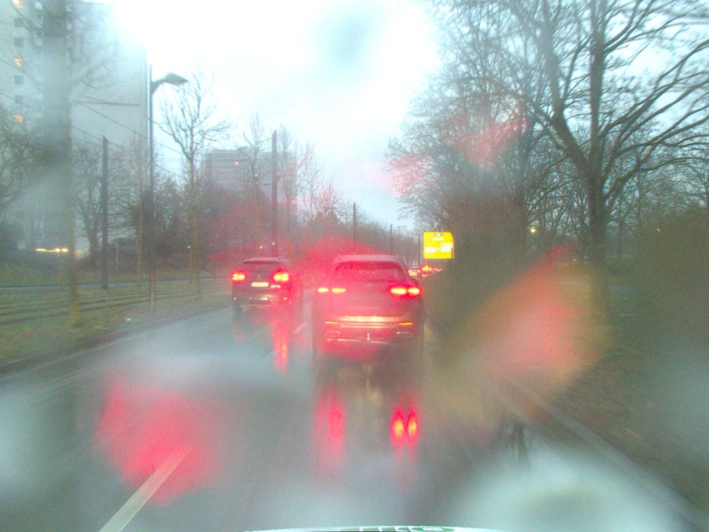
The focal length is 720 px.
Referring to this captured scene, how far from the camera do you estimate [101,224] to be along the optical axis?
6563 cm

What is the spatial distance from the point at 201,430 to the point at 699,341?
9.15m

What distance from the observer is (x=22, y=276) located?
5226 centimetres

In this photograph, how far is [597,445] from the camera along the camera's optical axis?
567 cm

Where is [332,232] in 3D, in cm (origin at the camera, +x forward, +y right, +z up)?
(1077, -34, 48)

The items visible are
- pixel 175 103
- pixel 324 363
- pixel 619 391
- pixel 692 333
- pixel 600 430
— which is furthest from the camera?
pixel 175 103

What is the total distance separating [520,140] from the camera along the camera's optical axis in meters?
25.8

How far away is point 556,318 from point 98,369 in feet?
39.1

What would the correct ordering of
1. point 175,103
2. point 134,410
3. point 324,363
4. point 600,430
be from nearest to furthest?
point 600,430
point 134,410
point 324,363
point 175,103

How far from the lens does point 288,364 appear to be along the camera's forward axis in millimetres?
10717

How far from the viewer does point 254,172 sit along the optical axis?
3510cm

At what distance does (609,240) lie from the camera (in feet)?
56.0

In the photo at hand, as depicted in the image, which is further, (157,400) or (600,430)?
(157,400)

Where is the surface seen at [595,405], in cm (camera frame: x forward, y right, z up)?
(705, 238, -131)

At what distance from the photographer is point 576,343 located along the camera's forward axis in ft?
40.1

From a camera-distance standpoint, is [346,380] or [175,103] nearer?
[346,380]

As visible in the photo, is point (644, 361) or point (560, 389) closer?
point (560, 389)

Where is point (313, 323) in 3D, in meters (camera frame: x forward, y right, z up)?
(10.78, -0.62, -0.83)

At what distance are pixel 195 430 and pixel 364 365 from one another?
14.4ft

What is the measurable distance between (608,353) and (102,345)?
8.60 metres

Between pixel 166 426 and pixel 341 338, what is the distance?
4.35 m

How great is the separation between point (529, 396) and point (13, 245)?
56057 mm

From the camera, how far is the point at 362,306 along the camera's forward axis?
35.7 ft
